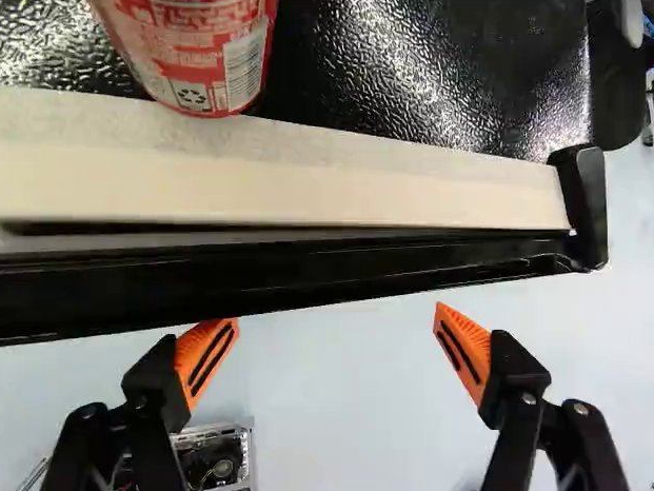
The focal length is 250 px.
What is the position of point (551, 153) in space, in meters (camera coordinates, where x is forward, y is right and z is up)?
(0.193, 0.178, 0.073)

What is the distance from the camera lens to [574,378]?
4.850ft

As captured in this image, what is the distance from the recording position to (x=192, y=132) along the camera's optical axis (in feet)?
0.362

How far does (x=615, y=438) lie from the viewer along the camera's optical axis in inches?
60.49

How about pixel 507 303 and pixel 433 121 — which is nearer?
pixel 433 121

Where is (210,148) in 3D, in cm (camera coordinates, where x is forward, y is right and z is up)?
(11.3, -5.1, 4.2)

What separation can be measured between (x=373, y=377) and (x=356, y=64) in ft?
3.678

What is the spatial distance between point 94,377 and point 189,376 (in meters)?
0.900

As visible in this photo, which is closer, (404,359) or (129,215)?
(129,215)

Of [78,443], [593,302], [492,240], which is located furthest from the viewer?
[593,302]

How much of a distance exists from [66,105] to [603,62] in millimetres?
1372

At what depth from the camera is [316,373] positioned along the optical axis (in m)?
0.955

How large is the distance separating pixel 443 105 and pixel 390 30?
2.13 inches

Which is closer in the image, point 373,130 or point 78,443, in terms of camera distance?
point 78,443

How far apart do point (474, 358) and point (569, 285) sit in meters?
1.931

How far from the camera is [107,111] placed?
10.3 cm

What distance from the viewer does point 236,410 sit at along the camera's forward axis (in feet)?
2.844

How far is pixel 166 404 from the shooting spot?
109mm

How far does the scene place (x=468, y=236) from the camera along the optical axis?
174 mm

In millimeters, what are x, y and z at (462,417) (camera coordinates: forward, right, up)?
(1185, 673, -855)

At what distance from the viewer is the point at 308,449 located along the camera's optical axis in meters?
0.945

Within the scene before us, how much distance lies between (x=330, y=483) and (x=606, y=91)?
1782 millimetres

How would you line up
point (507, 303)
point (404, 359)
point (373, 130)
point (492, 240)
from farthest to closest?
1. point (507, 303)
2. point (404, 359)
3. point (492, 240)
4. point (373, 130)
